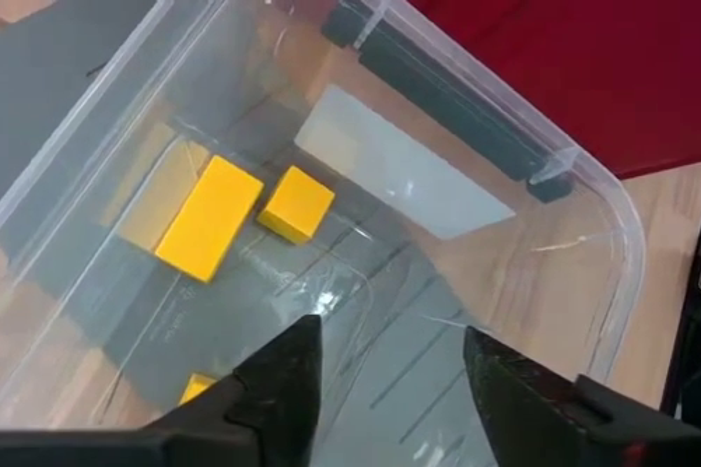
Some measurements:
**Give the depth of the yellow cube at pixel (298, 206) relative to the camera. In m, please. A rough figure will do. Answer in a sentence.**
The yellow cube at pixel (298, 206) is at a depth of 0.25 meters.

**How wide is the yellow cube at pixel (298, 206), so I know how far to open the claw in m? A rough figure will do. Answer in a sentence.**
The yellow cube at pixel (298, 206) is approximately 0.03 meters in width.

**From where this photo was taken, how far away is the yellow bar at pixel (207, 217) in m? A rough figure will do. Answer in a sentence.**
From the lens, the yellow bar at pixel (207, 217) is about 0.23 meters away.

